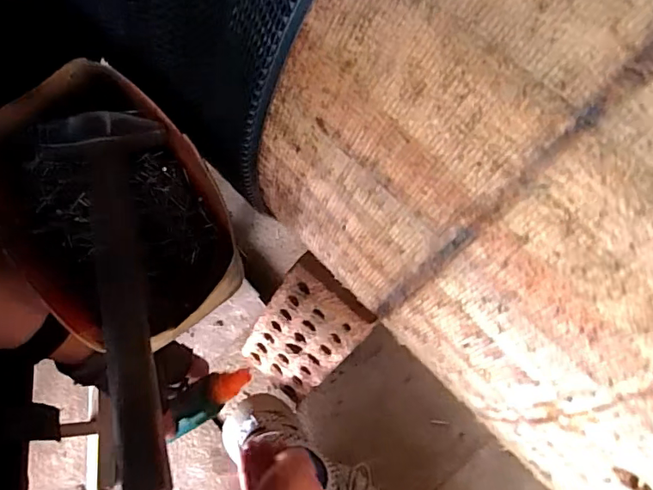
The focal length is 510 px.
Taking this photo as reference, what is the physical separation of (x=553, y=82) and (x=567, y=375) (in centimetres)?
14.6

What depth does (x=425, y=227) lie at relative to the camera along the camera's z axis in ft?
0.898

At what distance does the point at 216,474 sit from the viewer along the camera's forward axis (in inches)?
27.54

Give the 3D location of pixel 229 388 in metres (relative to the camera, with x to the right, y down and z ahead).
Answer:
(-0.096, 0.141, 0.498)

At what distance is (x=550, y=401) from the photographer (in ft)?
0.951

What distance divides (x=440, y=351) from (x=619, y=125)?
18.9 cm

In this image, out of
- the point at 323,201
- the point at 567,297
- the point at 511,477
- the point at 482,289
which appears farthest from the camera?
the point at 511,477

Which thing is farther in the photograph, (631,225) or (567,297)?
(567,297)

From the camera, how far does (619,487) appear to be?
0.970 feet

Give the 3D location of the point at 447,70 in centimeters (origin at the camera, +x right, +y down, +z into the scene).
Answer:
(5.2, -7.6, 22.6)

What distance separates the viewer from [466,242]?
0.865 feet

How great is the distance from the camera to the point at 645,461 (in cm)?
26.8

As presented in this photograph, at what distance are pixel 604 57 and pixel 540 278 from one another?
99 millimetres

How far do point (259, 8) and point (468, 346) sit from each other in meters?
0.224

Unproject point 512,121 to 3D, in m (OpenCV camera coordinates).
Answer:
(0.078, -0.052, 0.222)

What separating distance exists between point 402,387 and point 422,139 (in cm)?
56.5

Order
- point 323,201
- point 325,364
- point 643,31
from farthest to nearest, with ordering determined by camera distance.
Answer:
1. point 325,364
2. point 323,201
3. point 643,31

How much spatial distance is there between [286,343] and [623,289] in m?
0.458

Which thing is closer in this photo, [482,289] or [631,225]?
[631,225]

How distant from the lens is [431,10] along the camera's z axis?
220 mm

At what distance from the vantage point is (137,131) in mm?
354

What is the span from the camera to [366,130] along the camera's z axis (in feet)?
0.866

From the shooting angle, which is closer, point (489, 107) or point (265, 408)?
point (489, 107)
